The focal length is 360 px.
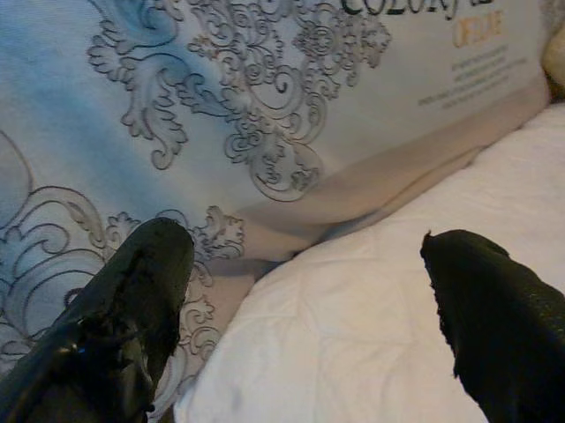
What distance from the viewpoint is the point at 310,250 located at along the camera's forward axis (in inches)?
17.67

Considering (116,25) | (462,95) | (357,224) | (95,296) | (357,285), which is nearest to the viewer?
(95,296)

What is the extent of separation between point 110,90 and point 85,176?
0.066m

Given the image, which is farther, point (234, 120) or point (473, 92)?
point (473, 92)

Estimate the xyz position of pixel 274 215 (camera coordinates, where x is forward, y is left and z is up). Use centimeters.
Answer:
(39.9, 1.1, -0.6)

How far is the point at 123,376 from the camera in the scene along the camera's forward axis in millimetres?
63

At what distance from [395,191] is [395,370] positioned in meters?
0.287

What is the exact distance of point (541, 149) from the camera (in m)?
0.683

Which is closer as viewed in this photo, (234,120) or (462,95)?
(234,120)

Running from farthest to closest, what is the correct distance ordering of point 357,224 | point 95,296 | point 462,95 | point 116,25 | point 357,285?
point 462,95 > point 357,224 > point 357,285 > point 116,25 > point 95,296

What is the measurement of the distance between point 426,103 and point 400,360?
0.400m

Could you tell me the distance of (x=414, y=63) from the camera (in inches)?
19.96

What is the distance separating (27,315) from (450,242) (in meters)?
0.257

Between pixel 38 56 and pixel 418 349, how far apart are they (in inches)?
14.73

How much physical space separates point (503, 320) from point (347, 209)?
1.329ft

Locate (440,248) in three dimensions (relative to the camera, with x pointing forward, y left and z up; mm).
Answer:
(94, -41, -10)

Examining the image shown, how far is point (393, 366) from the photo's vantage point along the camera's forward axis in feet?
1.032

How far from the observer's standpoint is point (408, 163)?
563 millimetres

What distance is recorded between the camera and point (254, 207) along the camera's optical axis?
0.377 m

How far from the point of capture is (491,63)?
67.0 centimetres

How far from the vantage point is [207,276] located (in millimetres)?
355

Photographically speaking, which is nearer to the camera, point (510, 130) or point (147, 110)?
point (147, 110)

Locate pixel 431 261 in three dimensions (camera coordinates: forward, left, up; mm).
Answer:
(99, -40, -14)
